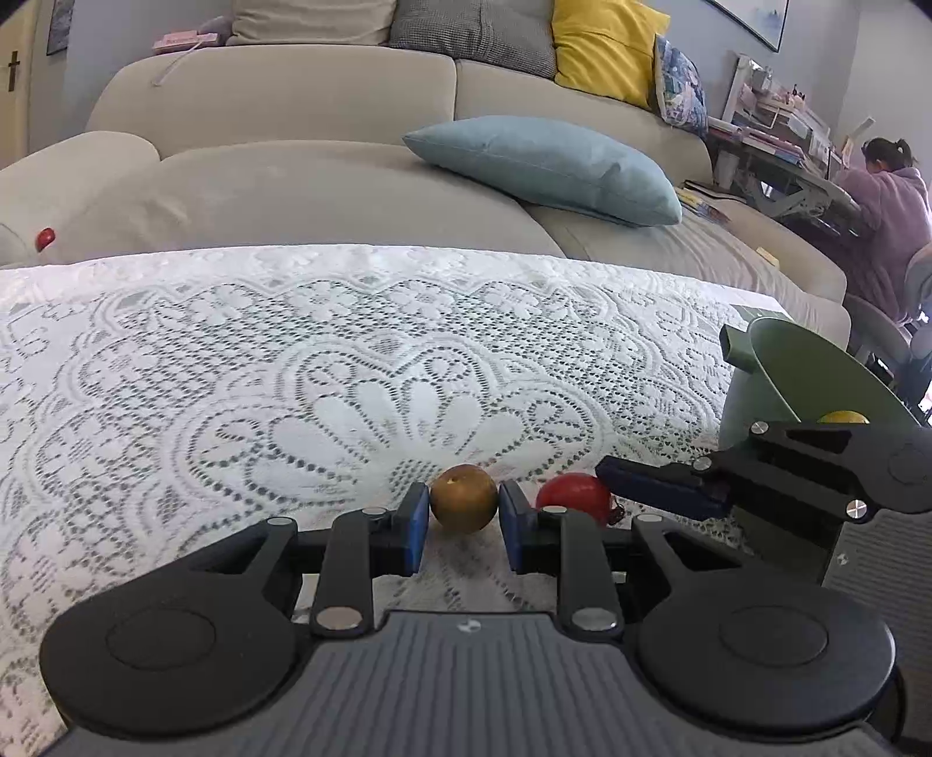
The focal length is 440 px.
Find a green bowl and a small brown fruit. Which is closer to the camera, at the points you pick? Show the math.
Green bowl: pixel (791, 374), depth: about 25.2 cm
Small brown fruit: pixel (464, 498), depth: about 14.1 cm
Compare the depths: 14.1 < 25.2
Answer: small brown fruit
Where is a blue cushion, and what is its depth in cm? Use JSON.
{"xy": [554, 164], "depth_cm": 59.0}
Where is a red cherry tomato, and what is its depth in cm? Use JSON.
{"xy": [581, 492], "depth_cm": 17.1}
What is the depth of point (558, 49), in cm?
97.8
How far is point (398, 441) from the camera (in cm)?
20.6
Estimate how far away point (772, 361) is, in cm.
24.4
